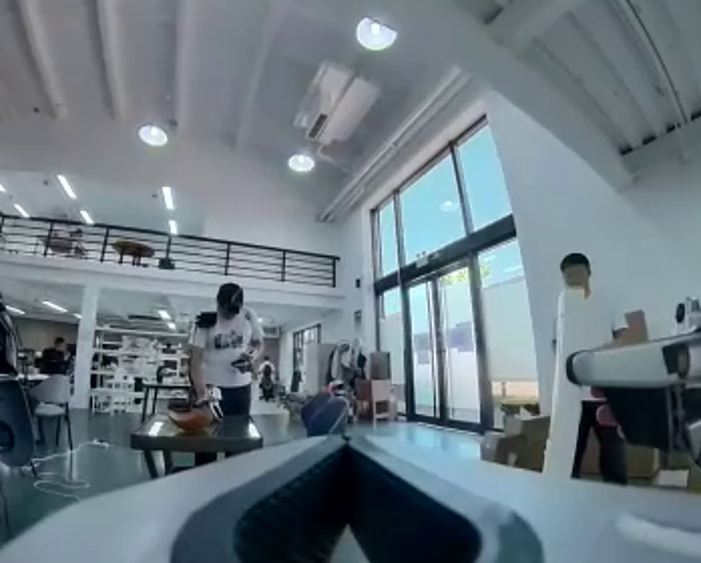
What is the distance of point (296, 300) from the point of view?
20.890 ft

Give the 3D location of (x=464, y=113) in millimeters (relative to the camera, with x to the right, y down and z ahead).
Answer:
(1661, -2423, 3937)

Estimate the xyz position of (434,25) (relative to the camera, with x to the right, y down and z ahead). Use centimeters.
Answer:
(36.6, -109.1, 105.0)

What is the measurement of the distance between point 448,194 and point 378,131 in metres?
2.301

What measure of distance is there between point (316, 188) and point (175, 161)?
3354 millimetres

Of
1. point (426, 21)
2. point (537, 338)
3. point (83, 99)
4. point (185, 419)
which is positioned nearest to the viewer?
point (426, 21)

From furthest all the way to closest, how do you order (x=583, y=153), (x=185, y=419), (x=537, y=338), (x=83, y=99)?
(x=83, y=99)
(x=537, y=338)
(x=583, y=153)
(x=185, y=419)

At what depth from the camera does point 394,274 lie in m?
5.581

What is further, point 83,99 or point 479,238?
point 83,99

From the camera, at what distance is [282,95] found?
5.136m

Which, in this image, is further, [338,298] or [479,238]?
[338,298]

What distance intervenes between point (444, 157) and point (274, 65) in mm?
3326

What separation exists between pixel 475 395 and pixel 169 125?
7.664 metres

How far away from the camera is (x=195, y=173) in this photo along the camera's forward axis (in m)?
6.131

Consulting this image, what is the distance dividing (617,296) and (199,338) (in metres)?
3.320

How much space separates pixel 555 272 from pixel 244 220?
5.930 meters

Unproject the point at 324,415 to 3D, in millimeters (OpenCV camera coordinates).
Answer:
(-153, 800, 1718)

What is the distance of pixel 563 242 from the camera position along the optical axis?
265.8 centimetres

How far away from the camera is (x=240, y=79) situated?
15.834 ft

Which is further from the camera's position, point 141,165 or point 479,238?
point 141,165

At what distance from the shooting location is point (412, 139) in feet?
15.722

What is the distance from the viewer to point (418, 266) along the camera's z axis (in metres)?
4.970

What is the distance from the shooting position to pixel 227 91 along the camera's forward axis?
5040 mm
